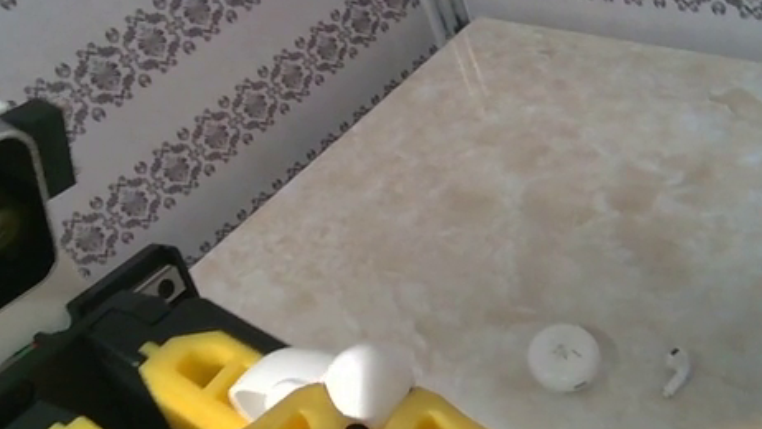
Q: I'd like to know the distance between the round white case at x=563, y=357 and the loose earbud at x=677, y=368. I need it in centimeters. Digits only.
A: 7.2
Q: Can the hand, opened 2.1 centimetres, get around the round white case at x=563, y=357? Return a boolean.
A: False
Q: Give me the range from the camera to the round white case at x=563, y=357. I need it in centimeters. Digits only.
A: 44.4
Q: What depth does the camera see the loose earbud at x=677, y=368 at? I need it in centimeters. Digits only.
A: 42.4
